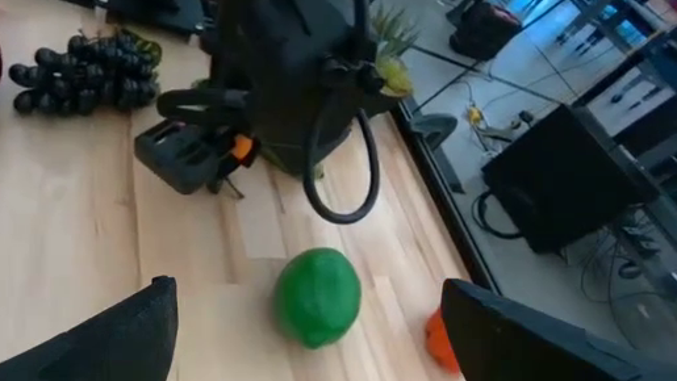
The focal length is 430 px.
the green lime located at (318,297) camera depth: 12 in
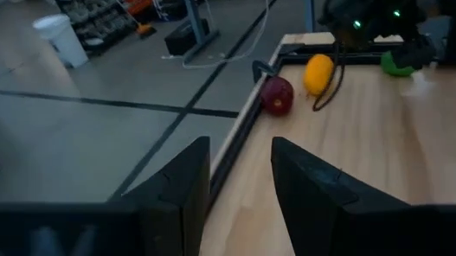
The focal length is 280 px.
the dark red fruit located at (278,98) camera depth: 21 in
